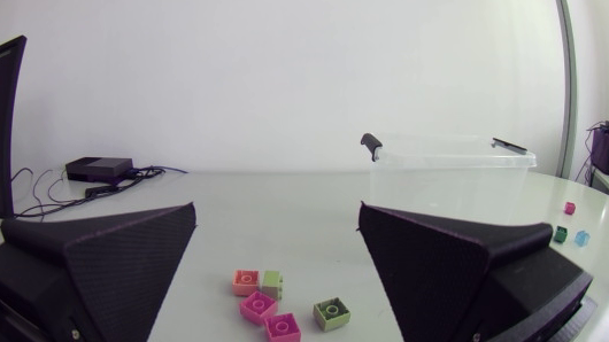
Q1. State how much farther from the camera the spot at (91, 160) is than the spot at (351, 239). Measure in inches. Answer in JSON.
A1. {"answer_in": 9}

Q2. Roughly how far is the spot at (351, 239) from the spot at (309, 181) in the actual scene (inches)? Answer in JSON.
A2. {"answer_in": 12}

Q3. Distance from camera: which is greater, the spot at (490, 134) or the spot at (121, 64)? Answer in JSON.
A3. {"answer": "spot at (490, 134)"}

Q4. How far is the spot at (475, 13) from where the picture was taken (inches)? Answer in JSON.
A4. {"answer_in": 28}

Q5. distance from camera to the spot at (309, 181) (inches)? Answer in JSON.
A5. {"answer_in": 29}

